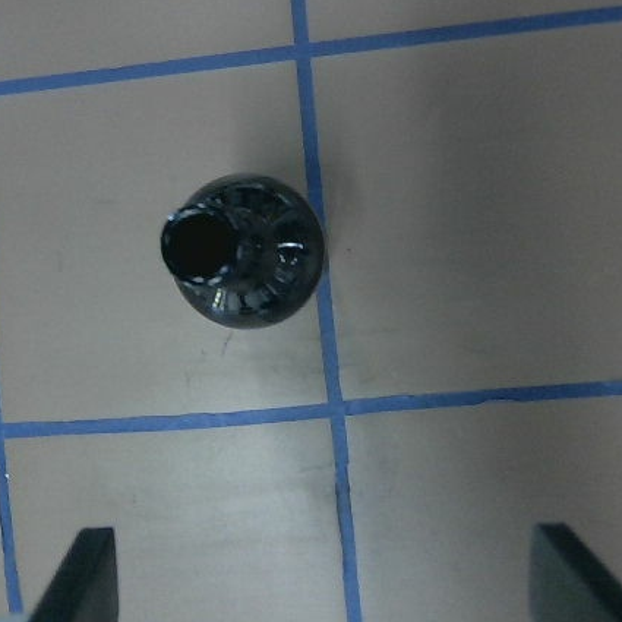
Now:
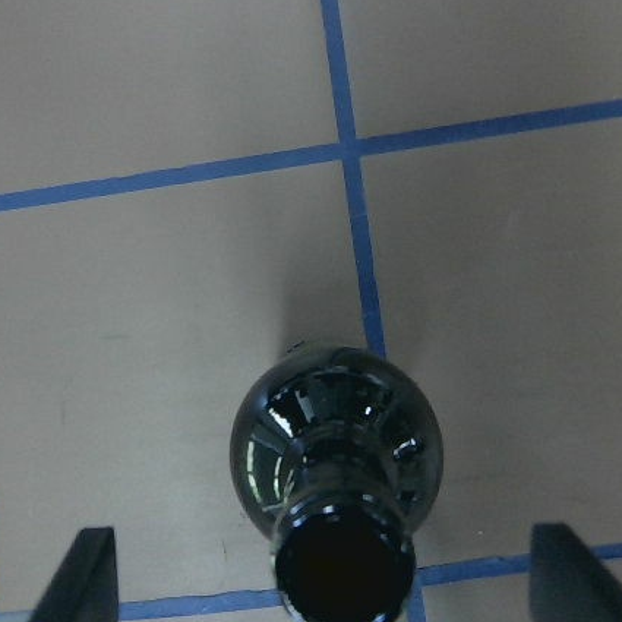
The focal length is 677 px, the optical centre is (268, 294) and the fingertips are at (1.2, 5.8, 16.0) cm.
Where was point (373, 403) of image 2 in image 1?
[276, 212]
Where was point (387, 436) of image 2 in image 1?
[279, 235]
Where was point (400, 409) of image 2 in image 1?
[296, 222]
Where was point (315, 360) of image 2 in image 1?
[239, 179]
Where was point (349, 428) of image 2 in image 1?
[252, 215]
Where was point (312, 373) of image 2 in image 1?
[234, 186]
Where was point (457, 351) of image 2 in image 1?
[383, 225]
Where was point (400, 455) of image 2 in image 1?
[283, 248]
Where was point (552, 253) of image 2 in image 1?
[466, 147]
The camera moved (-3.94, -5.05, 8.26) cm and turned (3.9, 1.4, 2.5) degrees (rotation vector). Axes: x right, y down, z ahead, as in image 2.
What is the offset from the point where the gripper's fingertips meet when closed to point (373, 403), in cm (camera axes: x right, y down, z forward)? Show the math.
Same point in image 1: (276, 212)
Lens distortion: small
Corrected for the turn = (276, 212) rotated by (-3.9, -1.4, -2.5) degrees = (257, 259)
Disparity in y = 259 - 403 = -144 px
Pixels from centre = 259 - 294 = -35 px
Depth = (focal length * move down - pixels from centre * move ahead) / disparity = (677 * (-5.05) - (-35) * 8.26) / (-144) = (-3418.85 - (-289.1)) / (-144) = -3129.75 / (-144) = 21.7 cm
Right of the camera = (x - centre x) * depth / focal length = (373 - 268) * 21.7 / 677 = 3.4 cm
Down from the camera = (y - centre y) * depth / focal length = (403 - 294) * 21.7 / 677 = 3.5 cm
From the fingertips = (right, down, depth) - fingertips = (3.4, 3.5, 21.7) - (1.2, 5.8, 16.0) = (2.2, -2.3, 5.7) cm
If I closed now, would that point be between the fingertips? no
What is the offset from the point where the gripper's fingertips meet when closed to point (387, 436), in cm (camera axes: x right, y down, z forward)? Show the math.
Same point in image 1: (279, 235)
Lens distortion: small
Corrected for the turn = (279, 235) rotated by (-3.9, -1.4, -2.5) degrees = (261, 281)
Disparity in y = 281 - 436 = -155 px
Pixels from centre = 281 - 294 = -13 px
Depth = (focal length * move down - pixels from centre * move ahead) / disparity = (677 * (-5.05) - (-13) * 8.26) / (-155) = (-3418.85 - (-107.38)) / (-155) = -3311.47 / (-155) = 21.4 cm
Right of the camera = (x - centre x) * depth / focal length = (387 - 268) * 21.4 / 677 = 3.8 cm
Down from the camera = (y - centre y) * depth / focal length = (436 - 294) * 21.4 / 677 = 4.5 cm
From the fingertips = (right, down, depth) - fingertips = (3.8, 4.5, 21.4) - (1.2, 5.8, 16.0) = (2.6, -1.3, 5.4) cm
If I closed now, would that point be between the fingertips? no
